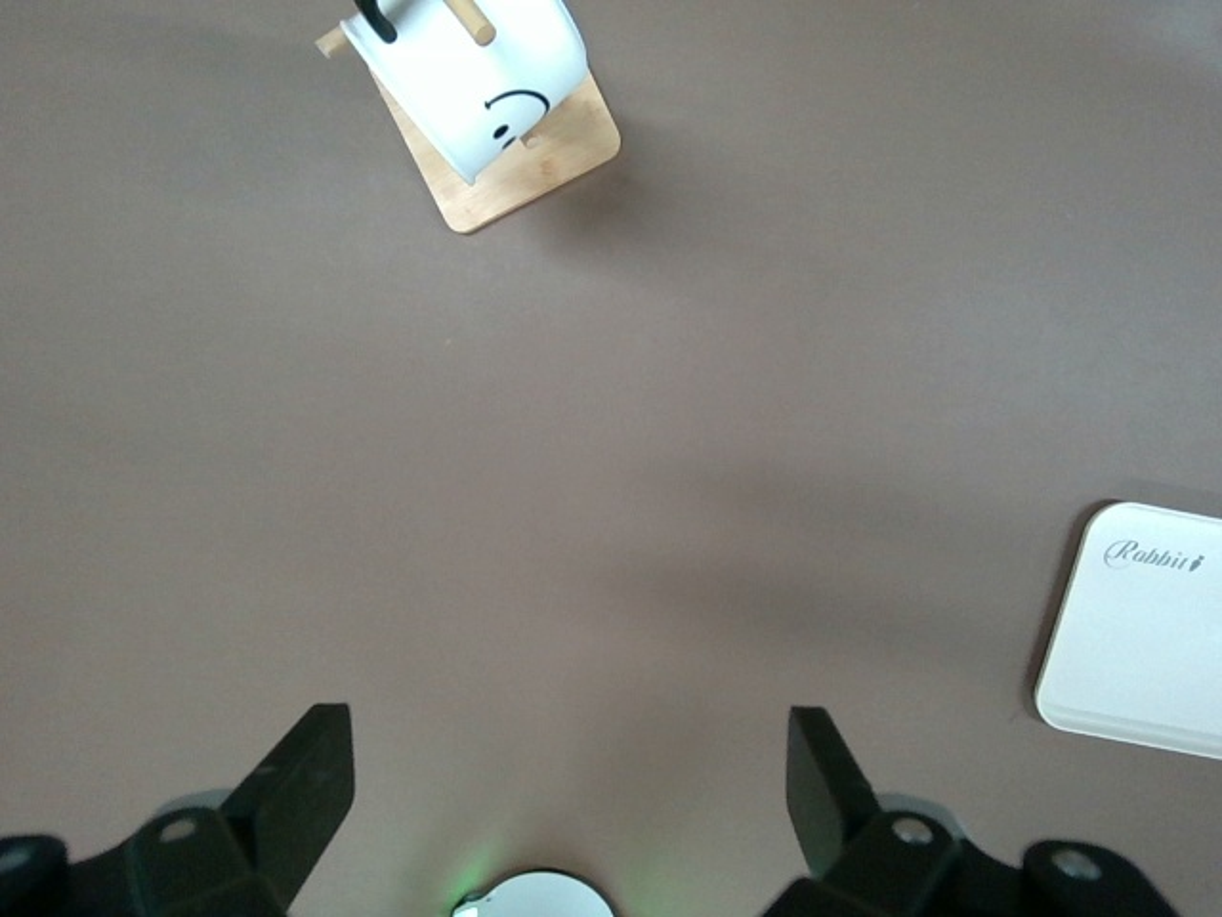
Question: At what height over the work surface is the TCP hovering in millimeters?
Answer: around 501 mm

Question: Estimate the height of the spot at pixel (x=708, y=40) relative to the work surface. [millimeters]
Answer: around 0 mm

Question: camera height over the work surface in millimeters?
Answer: around 652 mm

